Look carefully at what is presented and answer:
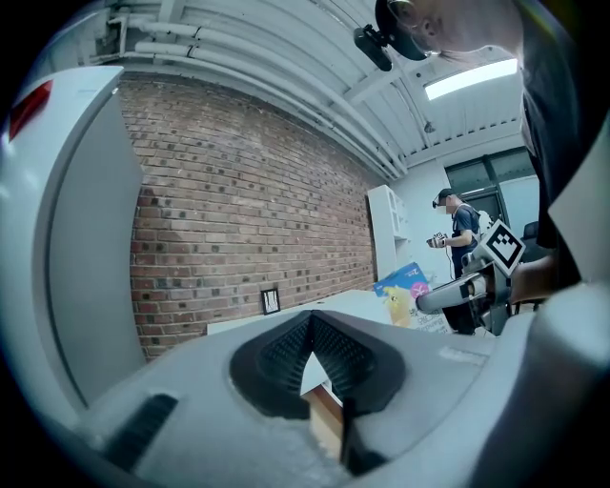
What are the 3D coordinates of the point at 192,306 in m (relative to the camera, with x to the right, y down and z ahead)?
(-0.601, 0.341, 0.576)

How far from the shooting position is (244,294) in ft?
2.510

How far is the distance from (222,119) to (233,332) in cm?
131.8

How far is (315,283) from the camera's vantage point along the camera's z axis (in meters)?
1.113

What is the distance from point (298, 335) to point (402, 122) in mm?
2797

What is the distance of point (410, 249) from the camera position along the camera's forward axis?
210.6 centimetres

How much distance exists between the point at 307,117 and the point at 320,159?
0.572m

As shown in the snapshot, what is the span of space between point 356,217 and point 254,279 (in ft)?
4.372

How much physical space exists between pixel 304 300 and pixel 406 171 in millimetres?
2907

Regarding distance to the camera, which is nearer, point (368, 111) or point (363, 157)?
point (368, 111)

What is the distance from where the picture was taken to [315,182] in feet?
4.214

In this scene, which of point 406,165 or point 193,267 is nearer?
point 193,267

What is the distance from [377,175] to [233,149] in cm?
251.6

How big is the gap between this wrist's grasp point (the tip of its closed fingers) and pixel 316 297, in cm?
107.4

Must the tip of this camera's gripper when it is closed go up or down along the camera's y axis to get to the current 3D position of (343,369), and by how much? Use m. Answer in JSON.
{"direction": "down", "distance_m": 0.019}

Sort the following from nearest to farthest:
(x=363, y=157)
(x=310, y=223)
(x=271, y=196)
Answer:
(x=271, y=196) → (x=310, y=223) → (x=363, y=157)

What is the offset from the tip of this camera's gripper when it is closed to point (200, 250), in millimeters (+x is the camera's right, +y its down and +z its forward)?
(-582, 0, 542)

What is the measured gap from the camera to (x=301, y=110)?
48.45 inches

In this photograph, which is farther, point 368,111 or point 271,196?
point 368,111

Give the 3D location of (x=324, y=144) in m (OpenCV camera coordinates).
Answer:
(0.176, -1.124, 1.499)

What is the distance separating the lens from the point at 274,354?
6.0cm

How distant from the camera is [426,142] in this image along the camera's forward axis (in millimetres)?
1901

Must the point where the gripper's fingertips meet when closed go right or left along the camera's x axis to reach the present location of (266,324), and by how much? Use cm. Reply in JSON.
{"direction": "left", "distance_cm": 3.5}

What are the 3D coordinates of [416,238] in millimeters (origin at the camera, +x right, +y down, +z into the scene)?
(1976, -23, 2285)

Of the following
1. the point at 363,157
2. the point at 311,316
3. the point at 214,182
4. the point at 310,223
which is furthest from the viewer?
the point at 363,157

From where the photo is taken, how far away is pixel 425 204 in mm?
2192

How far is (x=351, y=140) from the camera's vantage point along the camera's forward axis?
163.0cm
